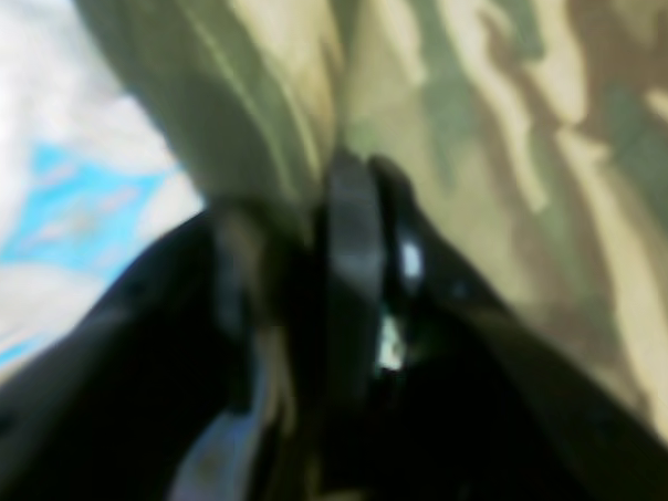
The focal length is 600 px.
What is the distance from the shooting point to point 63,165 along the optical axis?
0.12m

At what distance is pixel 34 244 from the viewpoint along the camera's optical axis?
115 millimetres

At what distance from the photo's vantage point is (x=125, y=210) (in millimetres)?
117

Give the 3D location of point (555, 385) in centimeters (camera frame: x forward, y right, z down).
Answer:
(7.0, 2.5, 1.5)

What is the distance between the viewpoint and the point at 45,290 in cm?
11.6

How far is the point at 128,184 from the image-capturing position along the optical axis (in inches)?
4.60

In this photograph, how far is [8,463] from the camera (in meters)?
0.06

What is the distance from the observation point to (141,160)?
0.382ft

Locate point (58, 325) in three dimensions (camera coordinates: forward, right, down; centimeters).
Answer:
(11.6, -5.4, 1.5)

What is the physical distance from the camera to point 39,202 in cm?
11.5

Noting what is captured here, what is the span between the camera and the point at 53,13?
0.378 ft

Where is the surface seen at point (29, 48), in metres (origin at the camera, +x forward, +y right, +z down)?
(0.115, -0.060, -0.040)
